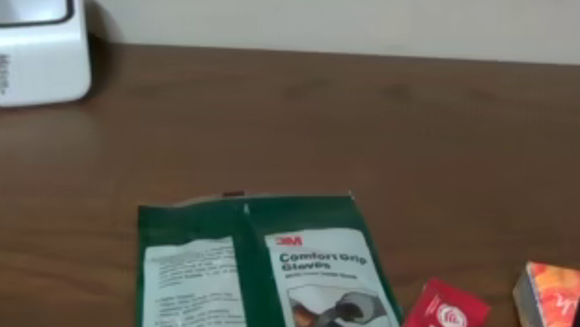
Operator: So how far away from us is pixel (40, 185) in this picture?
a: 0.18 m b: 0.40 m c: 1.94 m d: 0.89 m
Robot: b
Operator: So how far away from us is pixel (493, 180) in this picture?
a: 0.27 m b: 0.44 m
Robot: b
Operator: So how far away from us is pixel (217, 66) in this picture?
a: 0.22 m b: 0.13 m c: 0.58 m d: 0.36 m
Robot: c
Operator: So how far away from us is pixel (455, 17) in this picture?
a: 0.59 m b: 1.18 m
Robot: a
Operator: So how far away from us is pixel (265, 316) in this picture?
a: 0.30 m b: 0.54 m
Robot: a
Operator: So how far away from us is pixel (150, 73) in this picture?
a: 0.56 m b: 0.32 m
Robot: a
